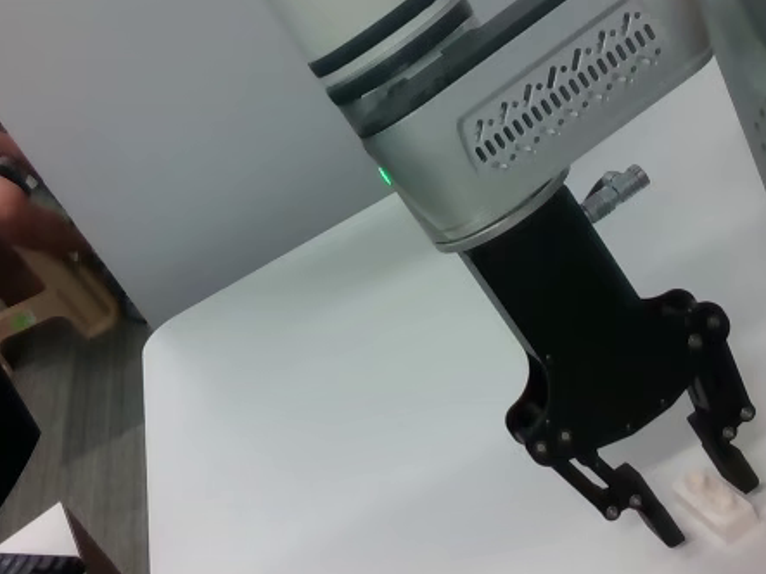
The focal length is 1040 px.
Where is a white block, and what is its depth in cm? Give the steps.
Position in the image: (706, 493)
Endpoints: (683, 477), (748, 532)
Apparent size = sqrt((748 - 683)^2 + (532 - 477)^2) = 85 px
Real size ≈ 3.6 cm
Depth = focal length * real size / apparent size = 1040 * 3.6 / 85 = 44.0 cm
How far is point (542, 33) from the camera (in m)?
0.30
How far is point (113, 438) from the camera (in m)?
2.24
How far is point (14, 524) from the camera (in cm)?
216.9
